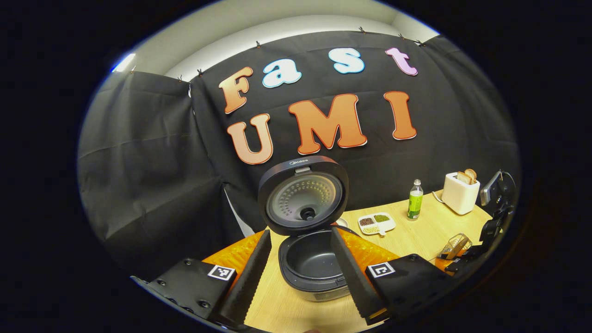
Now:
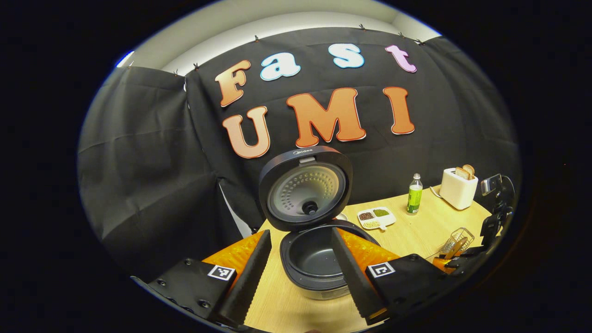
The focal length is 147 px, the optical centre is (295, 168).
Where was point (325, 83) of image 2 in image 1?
[326, 89]
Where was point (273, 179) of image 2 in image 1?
[271, 187]
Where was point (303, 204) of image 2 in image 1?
[301, 210]
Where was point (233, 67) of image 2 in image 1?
[236, 74]
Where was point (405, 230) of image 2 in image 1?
[404, 236]
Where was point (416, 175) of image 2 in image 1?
[416, 181]
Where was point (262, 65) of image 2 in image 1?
[263, 72]
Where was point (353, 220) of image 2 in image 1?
[353, 225]
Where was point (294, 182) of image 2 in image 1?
[291, 190]
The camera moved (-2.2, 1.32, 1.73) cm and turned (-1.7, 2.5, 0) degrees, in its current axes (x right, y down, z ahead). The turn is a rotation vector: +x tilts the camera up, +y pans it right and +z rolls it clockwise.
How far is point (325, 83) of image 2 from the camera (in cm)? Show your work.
Match in image 1: (326, 89)
Lens distortion: too large to triangulate
Estimated depth: about 63.0 cm
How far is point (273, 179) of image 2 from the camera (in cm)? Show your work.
Match in image 1: (271, 187)
Lens distortion: small
Without the rotation = (271, 187) rotated by (1.7, -2.5, 0) degrees = (264, 183)
Disparity in x = 264 - 273 = -9 px, too small to triangulate
Estimated depth: about 30.0 cm
